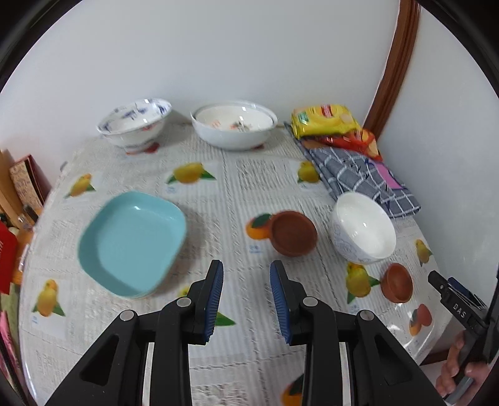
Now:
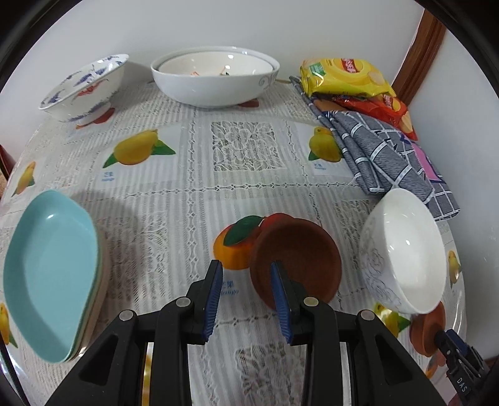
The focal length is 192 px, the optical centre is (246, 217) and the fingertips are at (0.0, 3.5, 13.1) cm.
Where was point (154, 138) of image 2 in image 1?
[200, 168]
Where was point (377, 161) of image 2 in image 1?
[341, 179]
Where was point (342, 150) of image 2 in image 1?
[319, 174]
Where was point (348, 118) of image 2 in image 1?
[322, 153]
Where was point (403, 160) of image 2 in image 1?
[359, 176]
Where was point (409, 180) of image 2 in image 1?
[361, 187]
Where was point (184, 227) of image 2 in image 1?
[228, 219]
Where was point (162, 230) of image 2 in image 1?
[215, 221]
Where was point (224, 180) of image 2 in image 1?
[247, 195]
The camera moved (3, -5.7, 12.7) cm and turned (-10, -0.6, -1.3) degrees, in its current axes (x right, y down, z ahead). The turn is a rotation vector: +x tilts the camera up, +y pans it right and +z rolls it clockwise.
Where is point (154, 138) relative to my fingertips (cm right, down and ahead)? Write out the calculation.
In image 1: (200, 168)
Lens distortion: too large to triangulate
Depth ≈ 19.5 cm
Right of the camera ≈ -10.9 cm
Down from the camera ≈ -9.3 cm
From the fingertips = (right, down, depth) − fingertips = (-10.9, -9.3, 19.5) − (0.0, 3.5, 13.1) = (-10.9, -12.8, 6.4) cm
Would closing now pinch that exact spot? no
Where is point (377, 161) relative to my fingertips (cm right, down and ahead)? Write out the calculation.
In image 1: (341, 179)
Lens distortion: too large to triangulate
Depth ≈ 18.3 cm
Right of the camera ≈ 15.6 cm
Down from the camera ≈ -6.6 cm
From the fingertips = (right, down, depth) − fingertips = (15.6, -6.6, 18.3) − (0.0, 3.5, 13.1) = (15.6, -10.1, 5.2) cm
Would closing now pinch that exact spot? no
